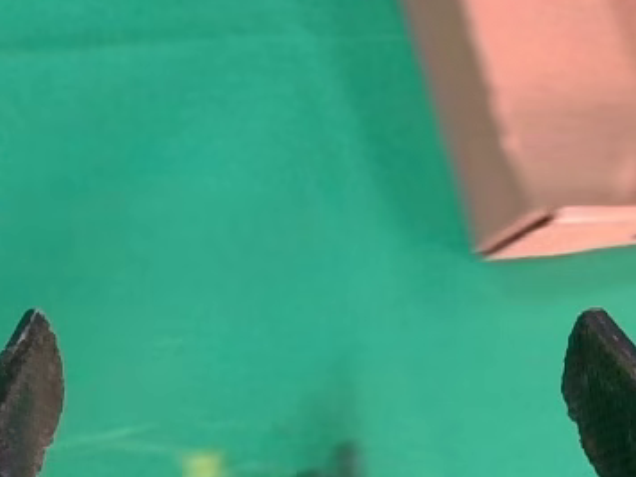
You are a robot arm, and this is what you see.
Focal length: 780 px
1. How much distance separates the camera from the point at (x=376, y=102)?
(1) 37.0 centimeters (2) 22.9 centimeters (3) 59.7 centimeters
(1)
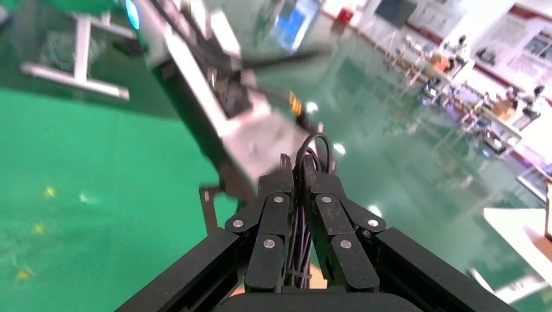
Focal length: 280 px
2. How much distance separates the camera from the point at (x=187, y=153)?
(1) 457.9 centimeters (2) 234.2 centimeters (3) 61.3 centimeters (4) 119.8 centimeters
(3)
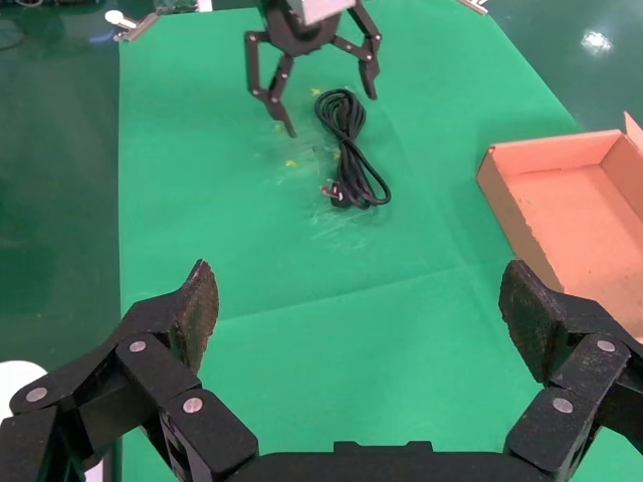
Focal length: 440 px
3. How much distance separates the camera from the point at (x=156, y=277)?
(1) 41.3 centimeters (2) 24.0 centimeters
(1)
